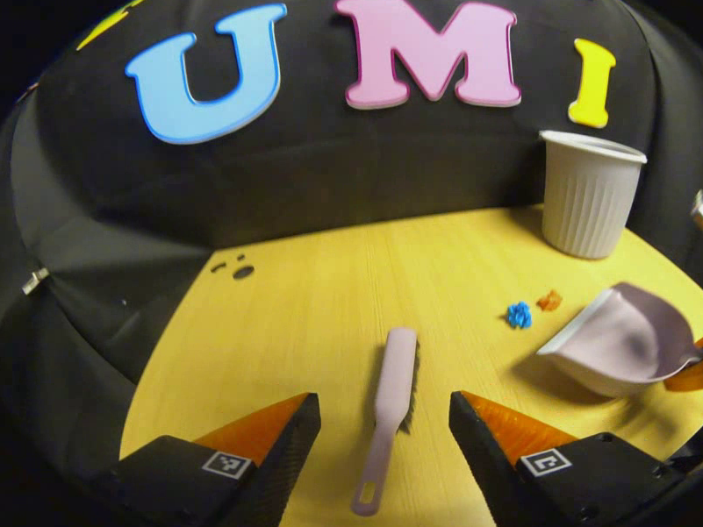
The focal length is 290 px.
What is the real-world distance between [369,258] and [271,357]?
30.0cm

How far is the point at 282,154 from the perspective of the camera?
49.8 centimetres

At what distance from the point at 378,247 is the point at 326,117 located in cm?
32.5

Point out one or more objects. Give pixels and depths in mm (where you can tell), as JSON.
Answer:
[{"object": "yellow desktop", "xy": [307, 302], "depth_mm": 485}, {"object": "bin", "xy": [590, 195], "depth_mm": 368}, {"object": "pink broom", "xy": [392, 394], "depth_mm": 260}, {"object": "scraps", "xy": [517, 314], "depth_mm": 345}, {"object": "dustpan", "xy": [620, 345]}]

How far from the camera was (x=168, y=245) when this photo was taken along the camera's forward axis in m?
0.610

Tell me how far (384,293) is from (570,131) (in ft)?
2.066

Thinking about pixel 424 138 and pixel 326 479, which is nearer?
pixel 326 479

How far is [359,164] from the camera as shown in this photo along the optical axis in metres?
0.530

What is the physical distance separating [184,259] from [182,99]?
0.452m

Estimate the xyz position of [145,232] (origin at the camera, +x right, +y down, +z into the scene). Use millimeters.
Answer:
(-533, -92, 576)

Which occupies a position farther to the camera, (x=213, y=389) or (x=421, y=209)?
(x=421, y=209)

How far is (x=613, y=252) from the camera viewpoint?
42.9 cm

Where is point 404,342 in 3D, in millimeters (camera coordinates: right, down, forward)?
(62, 108, 320)

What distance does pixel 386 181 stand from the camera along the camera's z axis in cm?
56.2

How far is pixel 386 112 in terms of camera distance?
1.479 ft

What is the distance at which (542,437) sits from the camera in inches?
2.82

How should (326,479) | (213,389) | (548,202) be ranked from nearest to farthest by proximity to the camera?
(326,479), (213,389), (548,202)

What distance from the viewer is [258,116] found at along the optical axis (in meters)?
0.430
